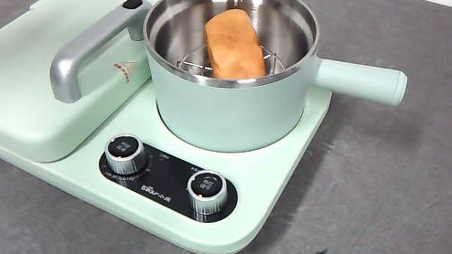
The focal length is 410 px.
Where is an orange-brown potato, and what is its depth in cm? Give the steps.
Position in the image: (232, 46)
Endpoints: (207, 52), (259, 39)
Span in the image = √((259 − 207)² + (52 − 39)²) = 54 px
Real span ≈ 4.7 cm
Depth = focal length × real span ÷ span in the image = 410 × 4.7 ÷ 54 = 35.7 cm
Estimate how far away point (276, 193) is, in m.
0.364
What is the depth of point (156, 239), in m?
0.392
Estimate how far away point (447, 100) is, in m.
0.526
